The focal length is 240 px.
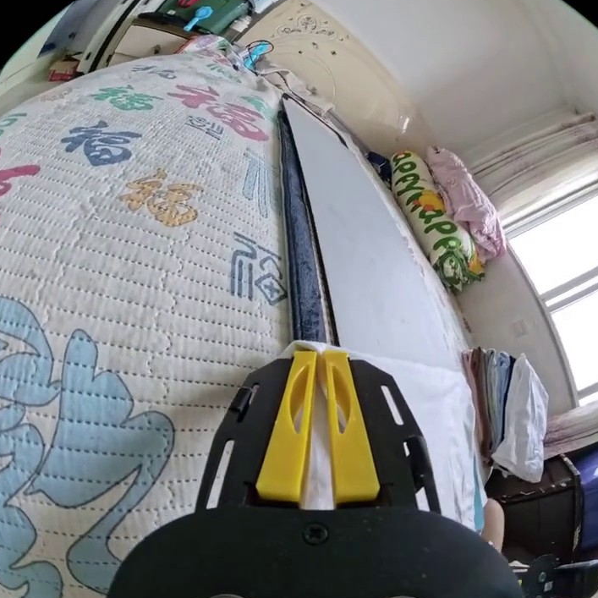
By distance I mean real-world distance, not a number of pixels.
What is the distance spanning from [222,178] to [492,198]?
10.271 feet

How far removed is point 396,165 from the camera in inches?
91.23

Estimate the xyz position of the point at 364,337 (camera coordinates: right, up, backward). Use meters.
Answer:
(0.110, -0.063, -0.382)

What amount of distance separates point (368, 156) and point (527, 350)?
262.4 centimetres

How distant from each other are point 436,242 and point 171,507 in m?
2.163

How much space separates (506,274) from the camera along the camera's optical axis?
6.238 ft

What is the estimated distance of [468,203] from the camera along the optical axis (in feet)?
5.531

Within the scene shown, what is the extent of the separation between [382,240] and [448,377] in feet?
1.599

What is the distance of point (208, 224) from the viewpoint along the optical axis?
29.7cm

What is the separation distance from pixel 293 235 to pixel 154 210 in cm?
22.5

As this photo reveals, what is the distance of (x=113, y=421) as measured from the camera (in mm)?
134

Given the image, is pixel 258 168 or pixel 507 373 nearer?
pixel 258 168

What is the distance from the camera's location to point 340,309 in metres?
0.373

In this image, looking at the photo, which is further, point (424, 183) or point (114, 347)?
point (424, 183)

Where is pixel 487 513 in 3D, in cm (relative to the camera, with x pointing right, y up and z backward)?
(72.8, -78.8, -46.6)

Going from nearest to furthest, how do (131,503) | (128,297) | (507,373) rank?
(131,503) → (128,297) → (507,373)

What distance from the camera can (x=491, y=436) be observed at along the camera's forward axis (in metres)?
0.771

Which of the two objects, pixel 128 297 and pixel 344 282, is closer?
pixel 128 297

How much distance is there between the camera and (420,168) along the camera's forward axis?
2146 millimetres

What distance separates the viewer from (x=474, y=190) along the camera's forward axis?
1728 millimetres

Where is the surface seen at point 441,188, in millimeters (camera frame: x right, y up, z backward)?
(1325, 1141, -1969)

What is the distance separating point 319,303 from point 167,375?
23.0 centimetres

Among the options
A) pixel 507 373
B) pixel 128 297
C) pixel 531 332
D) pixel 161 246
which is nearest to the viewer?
pixel 128 297
